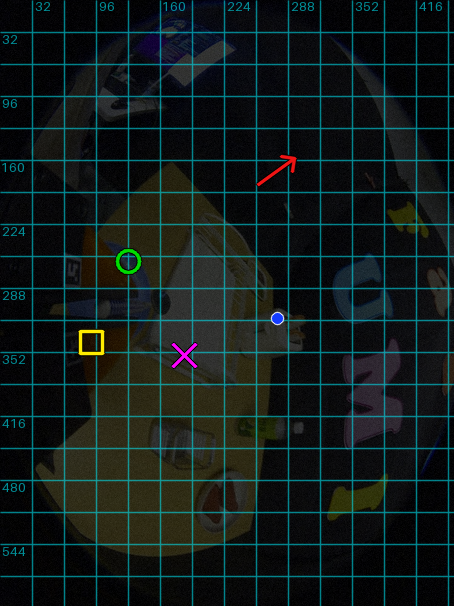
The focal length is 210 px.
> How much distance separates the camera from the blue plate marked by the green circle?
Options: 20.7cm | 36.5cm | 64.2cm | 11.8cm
36.5cm
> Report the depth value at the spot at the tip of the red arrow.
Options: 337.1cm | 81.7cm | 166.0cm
81.7cm
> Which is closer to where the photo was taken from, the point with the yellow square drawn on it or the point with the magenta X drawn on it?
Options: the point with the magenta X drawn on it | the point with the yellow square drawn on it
the point with the yellow square drawn on it
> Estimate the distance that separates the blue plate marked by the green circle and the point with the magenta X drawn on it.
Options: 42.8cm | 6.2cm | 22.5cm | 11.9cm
22.5cm
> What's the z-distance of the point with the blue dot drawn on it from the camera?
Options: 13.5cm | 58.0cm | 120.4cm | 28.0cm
58.0cm
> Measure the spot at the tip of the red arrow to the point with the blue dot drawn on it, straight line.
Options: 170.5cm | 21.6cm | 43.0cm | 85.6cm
85.6cm
